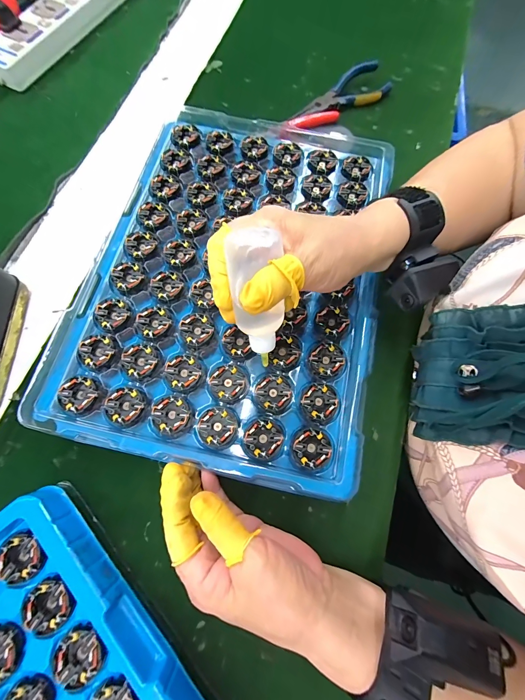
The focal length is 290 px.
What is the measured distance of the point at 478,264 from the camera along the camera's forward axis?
0.22 m

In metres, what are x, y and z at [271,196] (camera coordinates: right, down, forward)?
(0.010, -0.164, 0.313)

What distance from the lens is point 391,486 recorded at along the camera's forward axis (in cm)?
25.8

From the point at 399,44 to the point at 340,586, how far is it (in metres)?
0.70

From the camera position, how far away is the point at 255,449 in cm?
23.6

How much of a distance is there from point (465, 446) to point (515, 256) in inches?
5.10

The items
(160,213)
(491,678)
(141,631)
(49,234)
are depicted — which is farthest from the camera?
(49,234)

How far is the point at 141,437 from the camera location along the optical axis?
239mm

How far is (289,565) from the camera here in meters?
0.18

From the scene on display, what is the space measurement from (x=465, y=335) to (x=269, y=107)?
0.39 metres

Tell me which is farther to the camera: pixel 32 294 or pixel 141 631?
pixel 32 294

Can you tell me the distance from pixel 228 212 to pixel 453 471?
11.83 inches

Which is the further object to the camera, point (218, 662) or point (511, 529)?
point (218, 662)

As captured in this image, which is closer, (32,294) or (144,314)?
(144,314)

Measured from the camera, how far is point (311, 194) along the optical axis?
1.034ft

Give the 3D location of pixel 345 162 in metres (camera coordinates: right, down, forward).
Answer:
(0.092, -0.208, 0.326)

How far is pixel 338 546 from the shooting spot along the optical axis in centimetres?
23.9

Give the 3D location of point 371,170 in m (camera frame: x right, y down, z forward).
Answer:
(0.123, -0.202, 0.330)

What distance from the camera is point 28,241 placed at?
1.083ft

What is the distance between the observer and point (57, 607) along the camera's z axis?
0.20m

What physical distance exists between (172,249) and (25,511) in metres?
0.24

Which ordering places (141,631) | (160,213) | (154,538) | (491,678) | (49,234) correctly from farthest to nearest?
(49,234), (160,213), (154,538), (141,631), (491,678)
